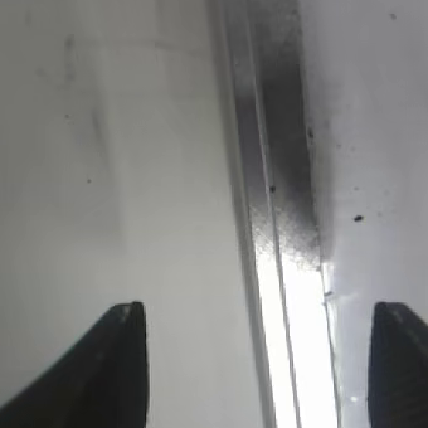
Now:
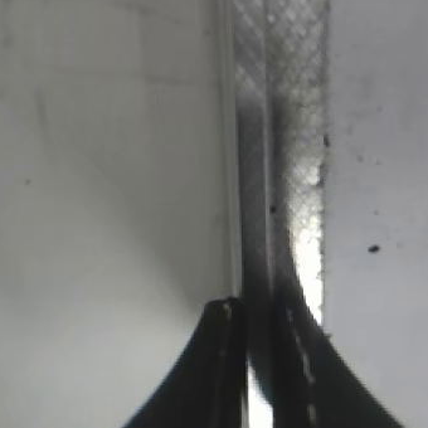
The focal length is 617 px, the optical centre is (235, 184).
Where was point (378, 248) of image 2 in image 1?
[362, 217]
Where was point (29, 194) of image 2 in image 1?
[89, 187]
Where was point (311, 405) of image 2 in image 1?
on the gripper
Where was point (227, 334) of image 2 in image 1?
on the gripper
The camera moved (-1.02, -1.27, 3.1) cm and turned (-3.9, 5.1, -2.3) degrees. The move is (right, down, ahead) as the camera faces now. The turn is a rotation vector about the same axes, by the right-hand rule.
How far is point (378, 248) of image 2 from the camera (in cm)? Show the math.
Same point in image 1: (362, 217)
Lens distortion: small
Corrected for the turn = (362, 217) rotated by (3.9, -5.1, 2.3) degrees = (305, 179)
Shift in x = 305 - 378 = -73 px
Pixels from centre = 305 - 235 = 70 px
Depth = (focal length · move right - pixels from centre · move ahead) / shift = (617 · (-1.02) - 70 · 3.1) / (-73) = (-629.34 - 217) / (-73) = -846.34 / (-73) = 11.6 cm
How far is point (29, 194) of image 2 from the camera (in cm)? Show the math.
Same point in image 1: (89, 187)
Lens distortion: small
Corrected for the turn = (89, 187) rotated by (3.9, -5.1, 2.3) degrees = (30, 137)
Shift in y = 137 - 194 = -57 px
Pixels from centre = 137 - 184 = -47 px
Depth = (focal length · move down - pixels from centre · move ahead) / shift = (617 · (-1.27) - (-47) · 3.1) / (-57) = (-783.59 - (-145.7)) / (-57) = -637.89 / (-57) = 11.2 cm
